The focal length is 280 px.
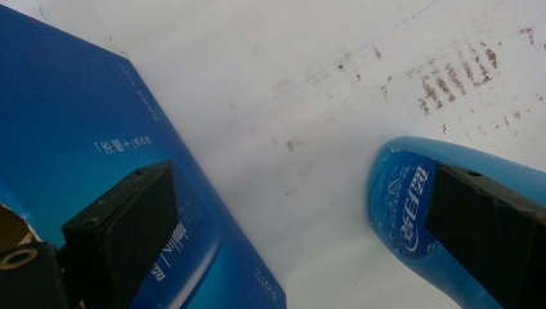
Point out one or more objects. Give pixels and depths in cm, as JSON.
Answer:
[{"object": "bottle", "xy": [412, 193], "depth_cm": 17.2}, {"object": "box", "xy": [71, 129], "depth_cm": 11.4}]

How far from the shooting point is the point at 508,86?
23.2 cm

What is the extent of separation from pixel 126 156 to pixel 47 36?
68mm

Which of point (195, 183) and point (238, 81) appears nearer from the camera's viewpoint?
point (195, 183)

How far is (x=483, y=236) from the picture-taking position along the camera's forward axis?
0.074 metres

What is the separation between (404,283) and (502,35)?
0.230 meters

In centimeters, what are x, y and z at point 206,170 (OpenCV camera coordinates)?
(-5.7, 1.3, 24.0)

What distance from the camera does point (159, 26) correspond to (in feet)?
0.728

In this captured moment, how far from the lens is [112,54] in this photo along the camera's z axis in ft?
0.649

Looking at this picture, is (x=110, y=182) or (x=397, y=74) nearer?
(x=110, y=182)

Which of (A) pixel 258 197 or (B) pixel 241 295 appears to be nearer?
(B) pixel 241 295

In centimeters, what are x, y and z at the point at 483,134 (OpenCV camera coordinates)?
(18.1, -1.8, 23.9)

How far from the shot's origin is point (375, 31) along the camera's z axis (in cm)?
22.4

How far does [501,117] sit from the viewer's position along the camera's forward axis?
0.776 ft

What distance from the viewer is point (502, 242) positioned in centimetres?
6.8

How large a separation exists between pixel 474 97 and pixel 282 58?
16.5cm

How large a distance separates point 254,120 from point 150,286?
164 mm

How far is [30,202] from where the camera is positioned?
0.080m
